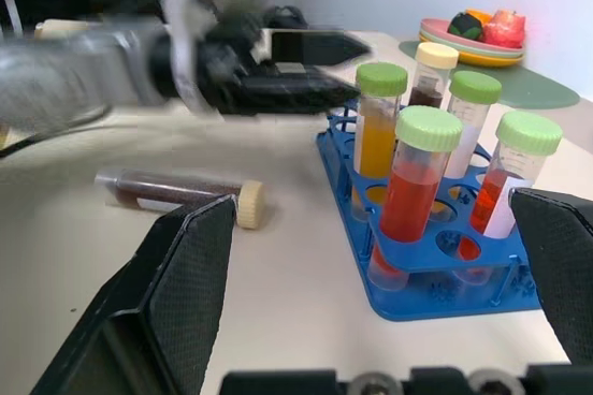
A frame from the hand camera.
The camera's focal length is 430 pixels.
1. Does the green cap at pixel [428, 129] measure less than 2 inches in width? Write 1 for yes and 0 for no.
1
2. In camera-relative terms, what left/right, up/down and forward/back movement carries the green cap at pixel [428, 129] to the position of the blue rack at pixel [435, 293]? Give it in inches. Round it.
Right by 1 inch; down by 4 inches; forward by 2 inches
